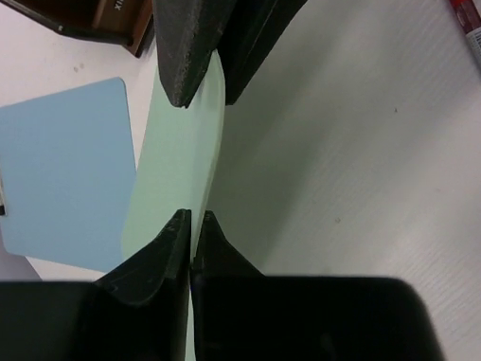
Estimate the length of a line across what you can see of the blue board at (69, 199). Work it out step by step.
True span ≈ 21.5 cm
Opposite edges: (52, 95), (81, 267)
Span in pixels = √((81 - 52)² + (267 - 95)²) = 174 px
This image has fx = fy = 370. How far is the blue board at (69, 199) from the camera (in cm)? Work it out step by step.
Distance from the camera = focal length × true span / span in pixels = 370 × 21.5 / 174 = 45.7 cm
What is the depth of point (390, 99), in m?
0.24
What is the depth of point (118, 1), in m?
0.30
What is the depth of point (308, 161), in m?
0.28
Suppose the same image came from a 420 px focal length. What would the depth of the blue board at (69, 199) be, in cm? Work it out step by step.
Distance from the camera = focal length × true span / span in pixels = 420 × 21.5 / 174 = 51.9 cm
